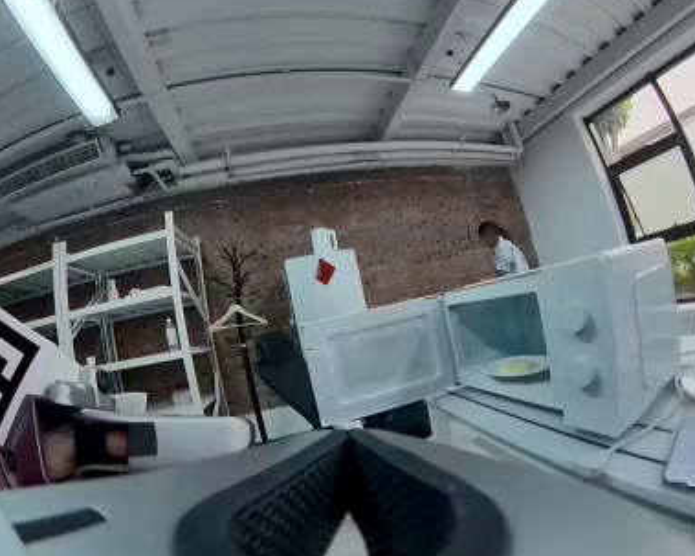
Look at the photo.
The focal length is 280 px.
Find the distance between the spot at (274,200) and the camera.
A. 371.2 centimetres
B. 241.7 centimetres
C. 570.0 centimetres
B
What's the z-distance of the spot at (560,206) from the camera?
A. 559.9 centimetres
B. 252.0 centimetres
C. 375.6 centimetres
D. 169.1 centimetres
B
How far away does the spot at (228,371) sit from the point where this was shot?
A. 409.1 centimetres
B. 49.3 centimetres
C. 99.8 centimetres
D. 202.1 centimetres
D
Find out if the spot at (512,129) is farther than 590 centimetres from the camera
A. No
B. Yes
A
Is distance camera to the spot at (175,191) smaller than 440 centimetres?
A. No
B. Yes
B
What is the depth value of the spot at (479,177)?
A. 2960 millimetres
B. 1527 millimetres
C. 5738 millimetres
A
